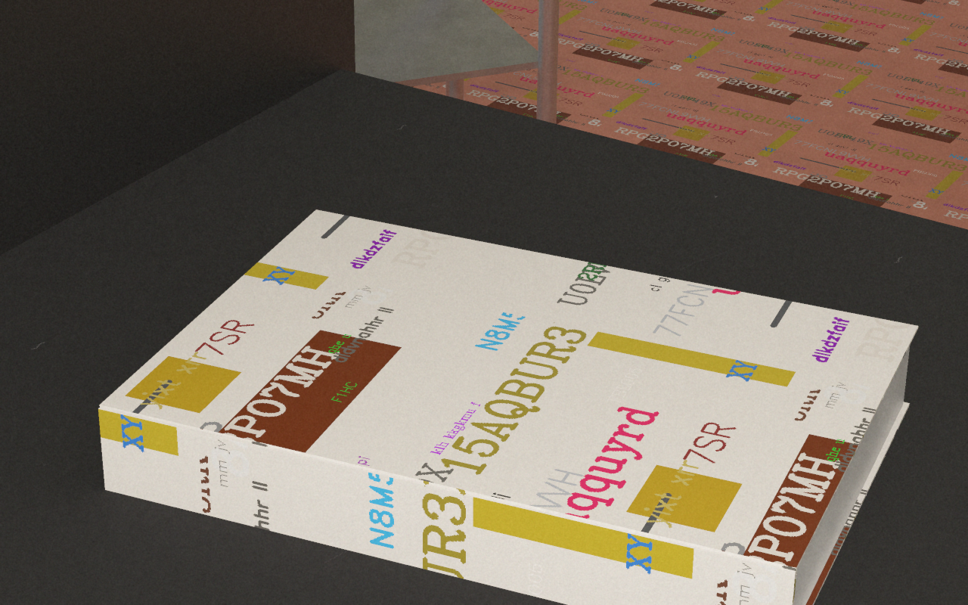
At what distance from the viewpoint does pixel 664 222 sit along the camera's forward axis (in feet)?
3.13

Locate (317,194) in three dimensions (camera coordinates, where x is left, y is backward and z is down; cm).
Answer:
(7.3, -97.6, -4.7)

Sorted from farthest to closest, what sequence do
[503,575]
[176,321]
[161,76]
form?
[161,76] > [176,321] > [503,575]

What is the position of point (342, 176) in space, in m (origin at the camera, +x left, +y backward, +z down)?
(0.063, -0.992, -0.056)

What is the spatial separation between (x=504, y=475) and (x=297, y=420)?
0.251ft

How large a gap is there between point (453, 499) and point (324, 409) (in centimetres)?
6.6

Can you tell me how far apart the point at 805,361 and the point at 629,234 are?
0.18 m

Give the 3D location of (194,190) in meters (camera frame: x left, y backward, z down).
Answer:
(0.127, -0.979, -0.049)

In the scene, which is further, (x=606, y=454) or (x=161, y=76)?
(x=161, y=76)

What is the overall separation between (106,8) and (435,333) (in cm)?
24.2

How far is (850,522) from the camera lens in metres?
0.75

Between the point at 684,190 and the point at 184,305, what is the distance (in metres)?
0.23

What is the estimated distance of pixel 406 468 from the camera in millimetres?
718

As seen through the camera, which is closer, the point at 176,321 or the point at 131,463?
the point at 131,463

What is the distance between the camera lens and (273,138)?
40.47 inches

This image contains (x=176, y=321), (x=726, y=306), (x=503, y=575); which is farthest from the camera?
(x=176, y=321)

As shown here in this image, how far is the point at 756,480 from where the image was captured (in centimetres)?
71.3

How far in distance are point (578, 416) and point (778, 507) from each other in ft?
0.27

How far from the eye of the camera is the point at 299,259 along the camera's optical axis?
33.35 inches

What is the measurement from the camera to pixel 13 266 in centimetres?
91.3

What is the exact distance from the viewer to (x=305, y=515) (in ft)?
2.42

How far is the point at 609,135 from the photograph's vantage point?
2.90 m
